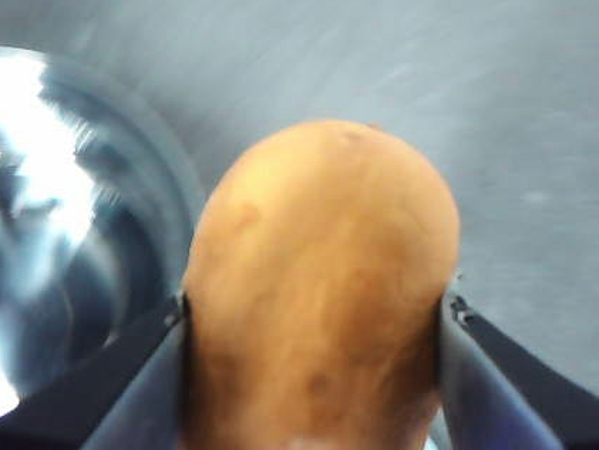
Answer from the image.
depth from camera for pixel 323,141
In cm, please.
Relative to the camera, pixel 323,141 sits at a depth of 12.1 cm.

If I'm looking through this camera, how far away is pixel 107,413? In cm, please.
Pixel 107,413 sits 8.7 cm from the camera.

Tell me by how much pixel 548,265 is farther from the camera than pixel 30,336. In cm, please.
Pixel 548,265 is farther from the camera than pixel 30,336 by 7.1 cm.

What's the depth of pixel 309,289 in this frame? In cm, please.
The estimated depth of pixel 309,289 from the camera is 10.9 cm.

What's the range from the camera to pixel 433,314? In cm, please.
Pixel 433,314 is at a depth of 12.1 cm.

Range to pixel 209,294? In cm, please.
As far as I can tell, pixel 209,294 is 11.6 cm from the camera.

